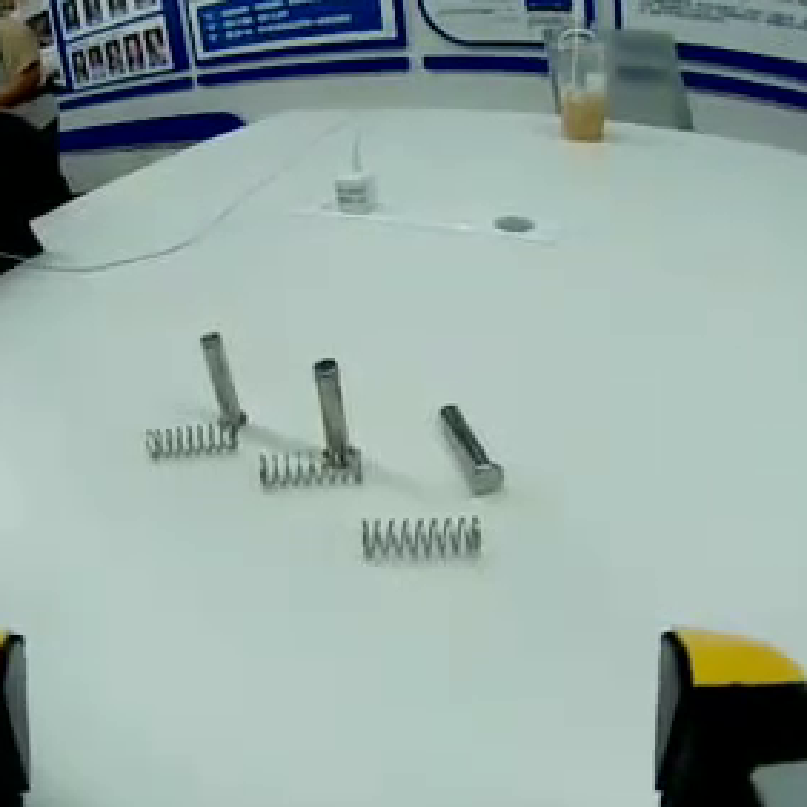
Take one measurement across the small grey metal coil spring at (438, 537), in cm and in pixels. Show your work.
Physical size ≈ 5.2 cm
Opposite edges: (361, 541), (482, 536)
Size in pixels = √((482 − 361)² + (541 − 536)²) = 121 px
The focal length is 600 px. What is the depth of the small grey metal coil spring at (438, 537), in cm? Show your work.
Distance = focal length × physical size ÷ size in pixels = 600 × 5.2 ÷ 121 = 25.8 cm
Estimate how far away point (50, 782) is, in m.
0.16
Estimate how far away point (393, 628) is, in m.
0.22
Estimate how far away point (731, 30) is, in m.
1.50
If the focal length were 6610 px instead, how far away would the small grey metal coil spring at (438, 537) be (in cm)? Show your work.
Distance = focal length × physical size ÷ size in pixels = 6610 × 5.2 ÷ 121 = 284.1 cm
